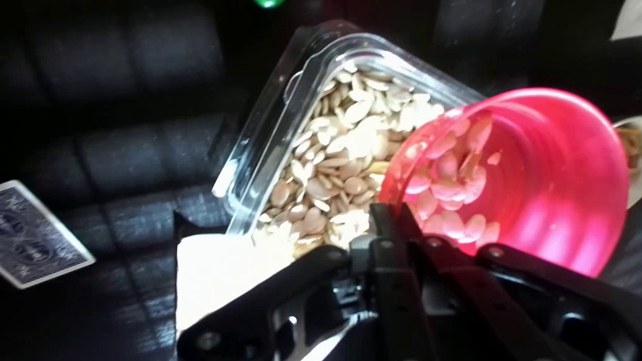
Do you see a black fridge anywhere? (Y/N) N
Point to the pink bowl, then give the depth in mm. (x=572, y=155), 181 mm
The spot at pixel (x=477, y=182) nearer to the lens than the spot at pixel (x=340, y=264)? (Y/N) N
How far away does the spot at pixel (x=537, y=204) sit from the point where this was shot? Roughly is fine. 200 mm
